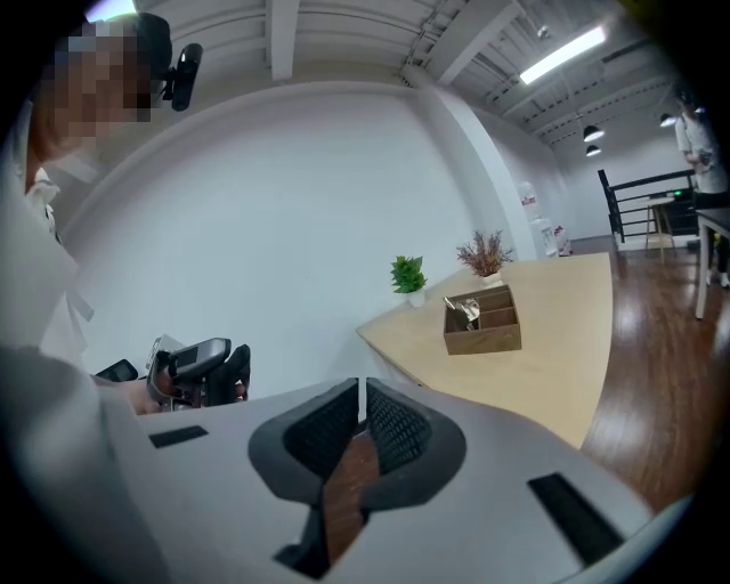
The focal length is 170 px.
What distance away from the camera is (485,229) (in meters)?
1.400

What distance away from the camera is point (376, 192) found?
1078mm

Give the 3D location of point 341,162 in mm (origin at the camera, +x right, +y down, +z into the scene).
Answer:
(-135, -889, 1000)

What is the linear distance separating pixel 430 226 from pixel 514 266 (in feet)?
2.143

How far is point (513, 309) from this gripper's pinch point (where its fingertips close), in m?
0.452

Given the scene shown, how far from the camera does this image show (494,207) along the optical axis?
4.018 feet

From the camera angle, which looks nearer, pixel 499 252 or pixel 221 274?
pixel 499 252

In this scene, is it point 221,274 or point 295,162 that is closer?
point 221,274

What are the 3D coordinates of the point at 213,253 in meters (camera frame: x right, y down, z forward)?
(-0.829, -0.224, 0.782)

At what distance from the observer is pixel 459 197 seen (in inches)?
51.98

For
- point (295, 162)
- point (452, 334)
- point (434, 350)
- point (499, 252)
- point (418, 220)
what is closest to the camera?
point (452, 334)

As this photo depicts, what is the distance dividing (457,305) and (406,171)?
1.222 metres

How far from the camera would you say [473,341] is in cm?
38.9

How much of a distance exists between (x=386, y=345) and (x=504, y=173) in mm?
2001

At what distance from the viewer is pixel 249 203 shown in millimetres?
835

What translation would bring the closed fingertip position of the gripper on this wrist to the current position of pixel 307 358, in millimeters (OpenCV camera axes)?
(-309, 328, 841)

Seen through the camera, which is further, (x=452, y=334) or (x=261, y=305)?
(x=261, y=305)

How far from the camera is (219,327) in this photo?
79.6 centimetres

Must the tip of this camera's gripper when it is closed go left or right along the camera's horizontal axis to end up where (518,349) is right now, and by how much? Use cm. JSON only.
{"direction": "right", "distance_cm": 38.8}

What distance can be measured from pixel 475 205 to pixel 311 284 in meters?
1.642

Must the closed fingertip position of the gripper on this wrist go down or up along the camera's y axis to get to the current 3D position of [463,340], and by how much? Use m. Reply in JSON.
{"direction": "down", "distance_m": 0.070}

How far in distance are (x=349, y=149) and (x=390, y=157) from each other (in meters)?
0.325

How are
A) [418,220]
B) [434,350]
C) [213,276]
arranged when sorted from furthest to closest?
[418,220]
[213,276]
[434,350]

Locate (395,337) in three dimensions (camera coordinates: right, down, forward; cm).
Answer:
(14.3, 18.5, 71.3)

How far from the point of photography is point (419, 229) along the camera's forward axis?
1176 millimetres

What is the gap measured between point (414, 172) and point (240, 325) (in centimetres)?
162.0

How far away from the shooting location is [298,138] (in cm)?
90.3
